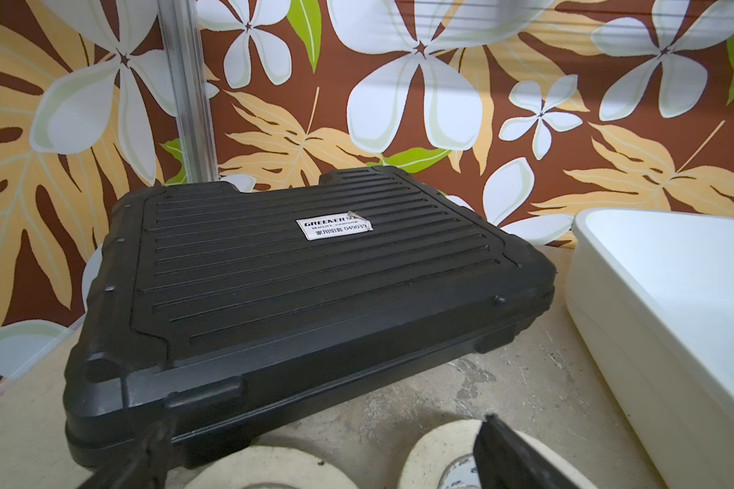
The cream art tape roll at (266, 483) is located 9 cm from the end effector's fingertips.
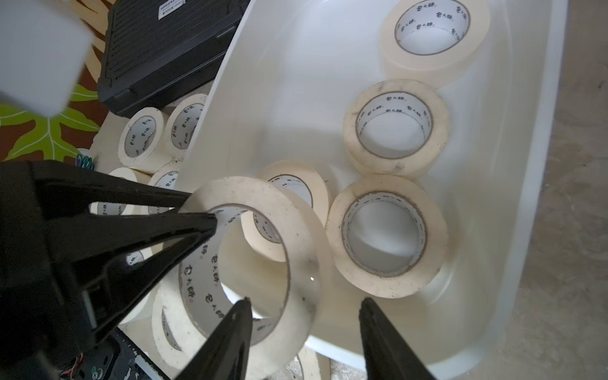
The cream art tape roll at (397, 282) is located 14 cm from the end effector's fingertips.
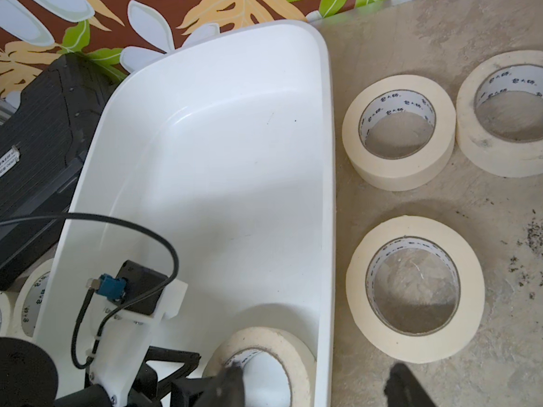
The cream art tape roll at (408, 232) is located 22 cm from the end effector's fingertips.
